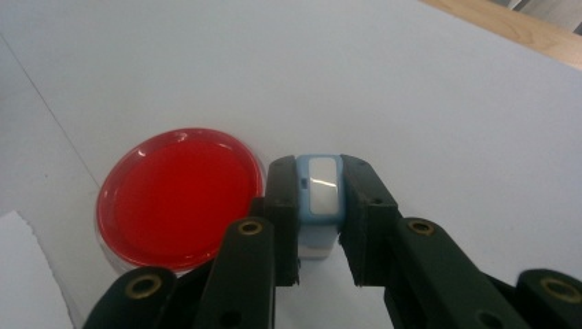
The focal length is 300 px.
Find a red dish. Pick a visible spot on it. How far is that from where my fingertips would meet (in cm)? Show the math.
Where the fingertips would meet: at (314, 181), depth ≈ 11.2 cm
Red dish: at (183, 185), depth ≈ 14.4 cm
Forward = object depth - fingertip depth = 14.4 - 11.2 = 3.2 cm
Right of the fingertips ≈ -6.0 cm
Down from the fingertips ≈ 0.4 cm
Straight-line distance = sqrt(forward^2 + right^2 + down^2) = sqrt(3.2^2 + (-6.0)^2 + 0.4^2) = 6.8 cm
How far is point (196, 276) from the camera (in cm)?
6.6
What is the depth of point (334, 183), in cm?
9.2
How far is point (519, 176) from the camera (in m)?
0.164
